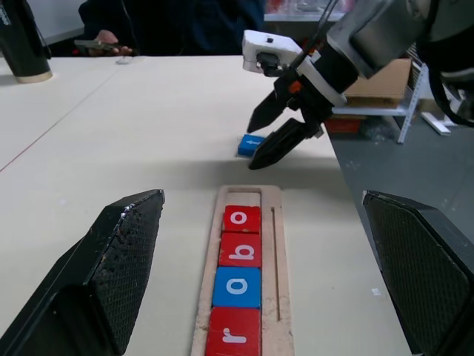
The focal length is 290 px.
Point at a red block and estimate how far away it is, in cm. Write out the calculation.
Location: (234, 333)
Edges: (208, 331), (260, 331)
Span in the image = 260 - 208 = 52 px
Actual span: about 3.1 cm
Distance from the camera = focal length * actual span / span in the image = 290 * 3.1 / 52 = 17.3 cm
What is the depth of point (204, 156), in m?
0.351
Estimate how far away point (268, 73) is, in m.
0.285
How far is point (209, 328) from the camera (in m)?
0.177
